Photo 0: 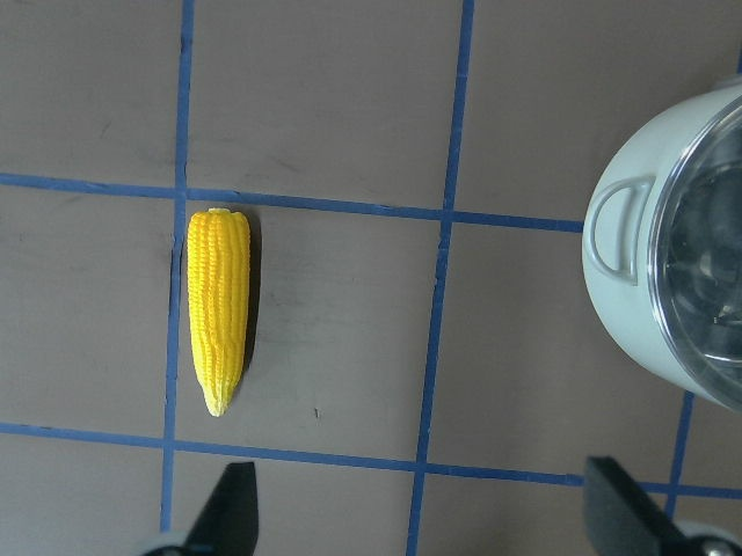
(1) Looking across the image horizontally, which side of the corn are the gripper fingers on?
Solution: right
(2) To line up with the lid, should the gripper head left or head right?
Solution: right
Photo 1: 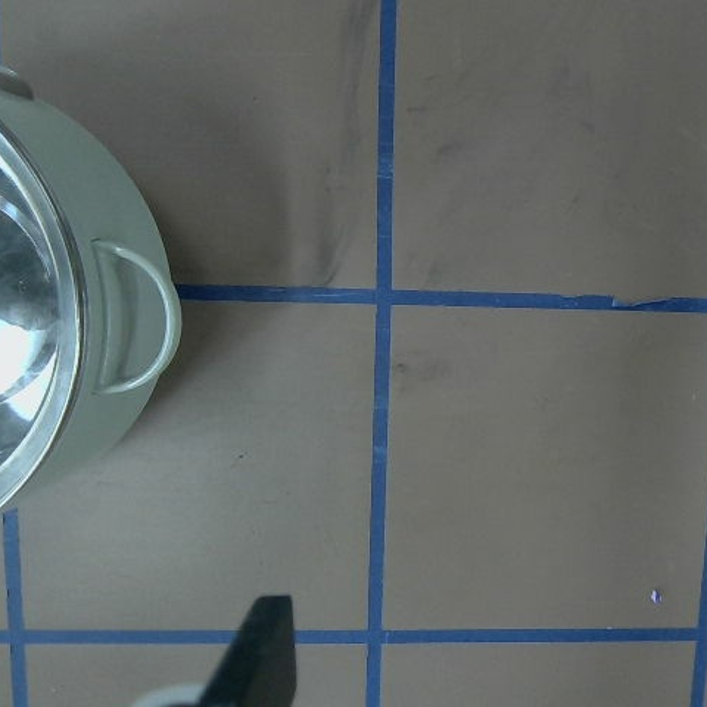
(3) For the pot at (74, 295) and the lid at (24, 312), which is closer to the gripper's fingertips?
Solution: pot
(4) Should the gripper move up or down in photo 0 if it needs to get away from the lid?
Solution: down
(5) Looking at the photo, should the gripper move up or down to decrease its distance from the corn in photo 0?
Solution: up
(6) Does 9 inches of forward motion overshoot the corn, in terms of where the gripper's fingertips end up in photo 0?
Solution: no
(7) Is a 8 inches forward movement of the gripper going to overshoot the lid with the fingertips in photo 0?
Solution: no
